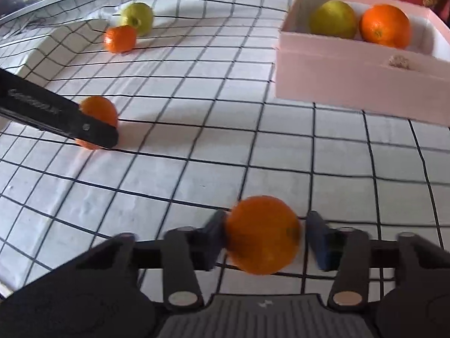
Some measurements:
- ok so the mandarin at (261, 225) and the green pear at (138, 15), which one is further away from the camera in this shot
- The green pear
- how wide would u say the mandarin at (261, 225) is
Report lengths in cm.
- 3.4 cm
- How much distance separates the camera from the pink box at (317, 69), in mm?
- 231 mm
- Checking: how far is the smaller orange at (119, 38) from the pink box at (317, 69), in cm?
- 27.4 cm
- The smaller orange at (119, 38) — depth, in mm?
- 324 mm
